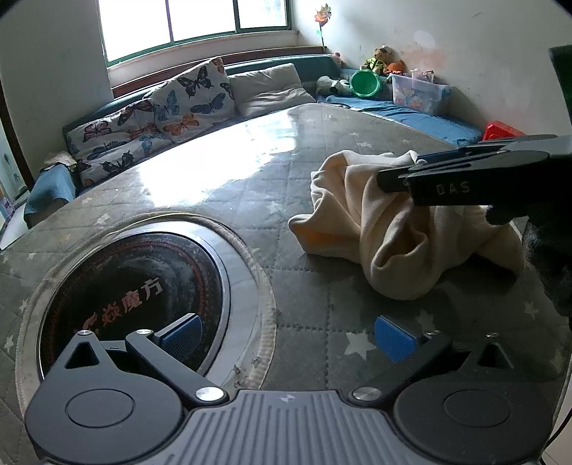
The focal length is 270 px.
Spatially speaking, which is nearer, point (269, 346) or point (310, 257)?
point (269, 346)

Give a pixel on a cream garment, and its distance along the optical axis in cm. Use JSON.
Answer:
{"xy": [389, 231], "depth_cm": 18.9}

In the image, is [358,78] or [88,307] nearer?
[88,307]

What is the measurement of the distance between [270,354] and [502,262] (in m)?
0.229

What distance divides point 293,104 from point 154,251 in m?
1.770

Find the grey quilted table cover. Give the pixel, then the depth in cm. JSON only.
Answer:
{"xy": [251, 184], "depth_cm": 35.8}

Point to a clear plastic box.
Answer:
(420, 91)

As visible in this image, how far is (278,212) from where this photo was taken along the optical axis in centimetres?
30.4

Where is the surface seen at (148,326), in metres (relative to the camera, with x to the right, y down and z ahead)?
(-0.119, 0.079, 0.202)

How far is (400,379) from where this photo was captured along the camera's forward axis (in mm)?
62

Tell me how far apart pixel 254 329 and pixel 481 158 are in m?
0.195

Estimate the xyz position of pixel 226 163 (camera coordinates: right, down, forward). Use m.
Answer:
(-0.094, -0.110, 0.415)

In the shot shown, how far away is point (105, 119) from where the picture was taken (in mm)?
1288

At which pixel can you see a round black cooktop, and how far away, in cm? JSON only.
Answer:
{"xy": [135, 293], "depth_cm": 23.1}

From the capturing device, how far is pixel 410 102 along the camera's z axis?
1.662m

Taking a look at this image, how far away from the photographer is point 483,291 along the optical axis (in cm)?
19.6

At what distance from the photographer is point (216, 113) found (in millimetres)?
1646

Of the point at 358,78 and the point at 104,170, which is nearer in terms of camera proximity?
the point at 104,170

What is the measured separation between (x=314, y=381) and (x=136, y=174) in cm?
45.9

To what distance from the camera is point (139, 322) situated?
205mm

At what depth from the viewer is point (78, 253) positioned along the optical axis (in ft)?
0.931
